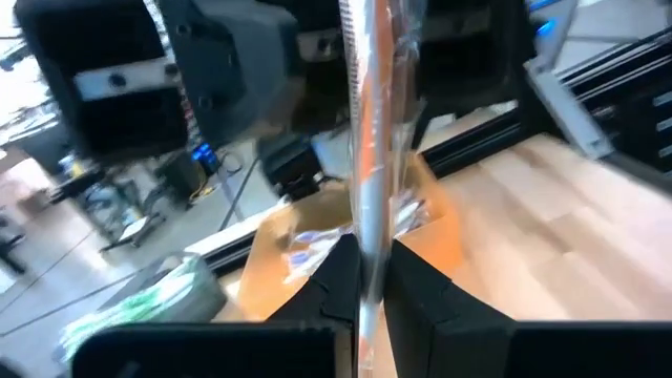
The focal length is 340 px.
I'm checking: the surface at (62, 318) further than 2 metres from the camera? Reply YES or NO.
YES
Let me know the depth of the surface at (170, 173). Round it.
roughly 4.1 metres
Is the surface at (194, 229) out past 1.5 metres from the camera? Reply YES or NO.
YES
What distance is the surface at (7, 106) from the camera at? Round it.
roughly 3.6 metres
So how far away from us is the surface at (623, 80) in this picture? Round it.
roughly 0.5 metres
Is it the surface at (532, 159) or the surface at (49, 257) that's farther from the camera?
the surface at (49, 257)
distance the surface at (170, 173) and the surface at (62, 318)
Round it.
roughly 1.8 metres
